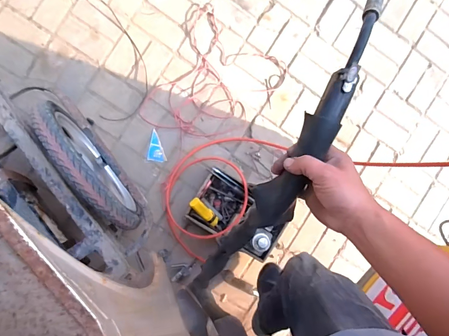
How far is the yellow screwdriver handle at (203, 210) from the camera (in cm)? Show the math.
Edge pixels: (191, 200), (217, 224)
Actual span ≈ 13.2 cm
Span in pixels = √((217 − 191)² + (224 − 200)²) = 35 px
Focal length ≈ 310 px
Depth = focal length × actual span / span in pixels = 310 × 13.2 / 35 = 116.9 cm
